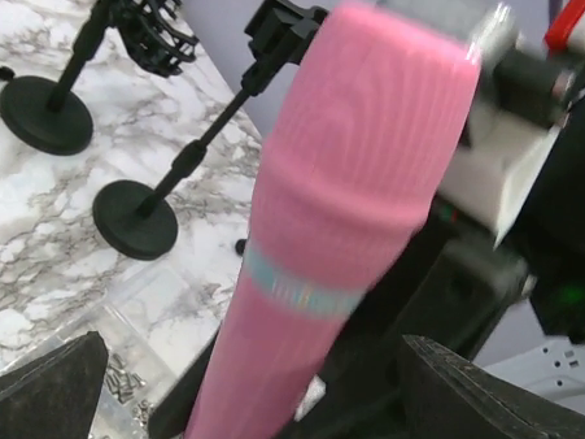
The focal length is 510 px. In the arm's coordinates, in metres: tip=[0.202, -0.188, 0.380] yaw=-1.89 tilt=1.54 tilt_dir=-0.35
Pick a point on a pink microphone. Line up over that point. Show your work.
Pink microphone: at (359, 147)
Where the gripper would land: (254, 348)
Offset right in the image: about -0.019 m, after correcting for the viewing angle (in raw pixels, the point is right of the landing spot)
Offset up in the image: about 0.016 m
Image right, in the arm's axes = (cos(yaw), sin(yaw)) = (cos(-1.89), sin(-1.89)) = (-0.314, -0.949)
Image up, in the arm's axes = (-sin(yaw), cos(yaw)) = (0.949, -0.314)
Move = offset right * image right + offset up * image up = -0.019 * (-0.314, -0.949) + 0.016 * (0.949, -0.314) = (0.021, 0.013) m
Target = tip + move = (0.202, -0.188) + (0.021, 0.013) = (0.223, -0.175) m
Distance to move = sqrt(0.021^2 + 0.013^2) = 0.025 m
Lined up to begin with (within 0.02 m)? 0.025 >= 0.02, so no
